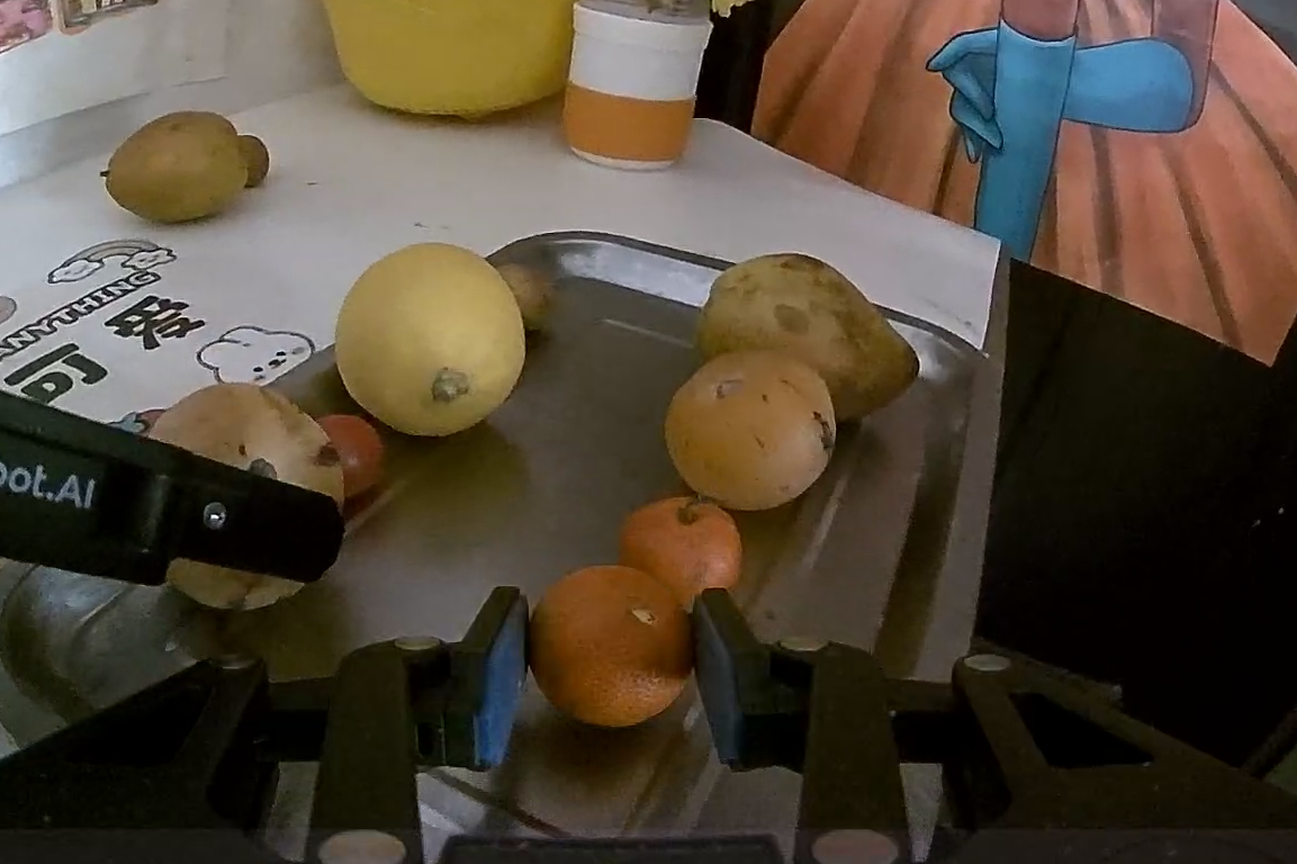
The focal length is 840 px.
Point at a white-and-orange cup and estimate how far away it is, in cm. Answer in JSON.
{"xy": [635, 65], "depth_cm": 45.9}
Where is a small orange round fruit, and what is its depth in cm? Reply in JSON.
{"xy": [610, 640], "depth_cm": 13.6}
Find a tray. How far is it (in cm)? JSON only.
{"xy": [872, 558], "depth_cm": 22.3}
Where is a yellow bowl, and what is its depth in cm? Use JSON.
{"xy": [491, 45], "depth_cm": 47.9}
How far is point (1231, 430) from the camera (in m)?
0.71
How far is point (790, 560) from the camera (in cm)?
22.1
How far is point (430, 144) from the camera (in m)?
0.49
